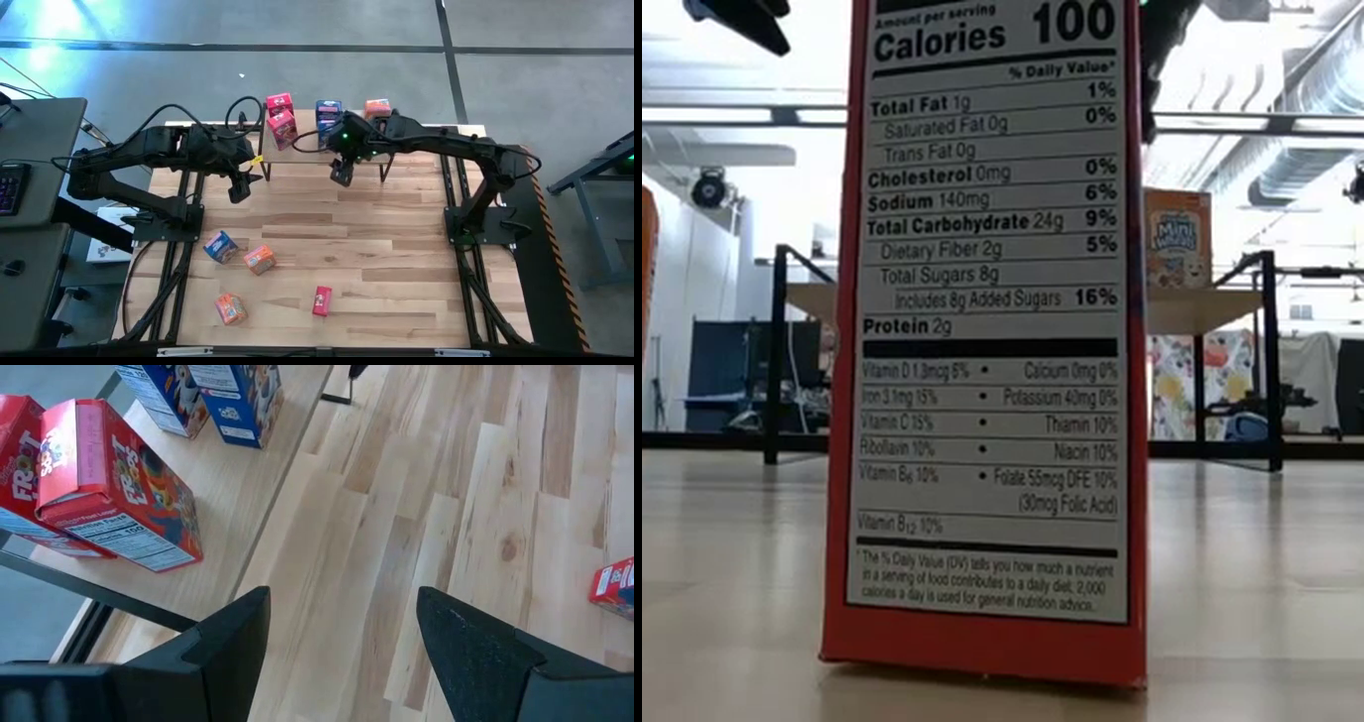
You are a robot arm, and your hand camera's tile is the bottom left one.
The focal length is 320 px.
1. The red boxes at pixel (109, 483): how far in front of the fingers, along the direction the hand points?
About 3.1 inches
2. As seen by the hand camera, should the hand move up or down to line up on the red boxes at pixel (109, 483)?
Up
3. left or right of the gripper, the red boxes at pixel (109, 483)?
Left
